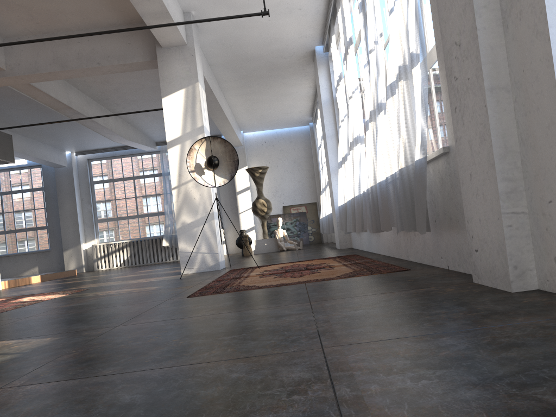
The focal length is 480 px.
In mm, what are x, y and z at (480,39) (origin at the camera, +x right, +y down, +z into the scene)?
(873, -861, 2303)

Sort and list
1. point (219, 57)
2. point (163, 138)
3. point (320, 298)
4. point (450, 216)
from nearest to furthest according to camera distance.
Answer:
point (320, 298), point (450, 216), point (219, 57), point (163, 138)

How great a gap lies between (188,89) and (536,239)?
20.2ft

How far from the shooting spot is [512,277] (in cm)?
227

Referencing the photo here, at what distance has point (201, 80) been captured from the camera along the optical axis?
7.66 meters

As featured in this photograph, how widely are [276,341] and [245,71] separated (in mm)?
9218

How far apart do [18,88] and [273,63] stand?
4.74 m

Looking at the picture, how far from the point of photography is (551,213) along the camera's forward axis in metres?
2.08

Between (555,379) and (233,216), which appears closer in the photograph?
(555,379)

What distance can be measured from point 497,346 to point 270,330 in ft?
3.17

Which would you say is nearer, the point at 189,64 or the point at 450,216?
the point at 450,216

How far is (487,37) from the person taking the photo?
2304mm

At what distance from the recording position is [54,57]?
7.48 meters

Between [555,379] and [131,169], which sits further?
[131,169]

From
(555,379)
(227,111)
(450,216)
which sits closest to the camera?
(555,379)

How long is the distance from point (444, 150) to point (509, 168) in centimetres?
99

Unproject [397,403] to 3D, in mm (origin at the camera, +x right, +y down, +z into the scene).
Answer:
(218, 406, 1059)

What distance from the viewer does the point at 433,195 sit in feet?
12.3

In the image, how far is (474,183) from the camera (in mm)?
2556

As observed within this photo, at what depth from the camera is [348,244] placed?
9367 mm

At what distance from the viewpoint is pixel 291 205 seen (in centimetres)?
1621

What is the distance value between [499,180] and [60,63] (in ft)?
24.0

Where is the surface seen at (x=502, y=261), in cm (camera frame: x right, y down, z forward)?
(99, 21, 233)
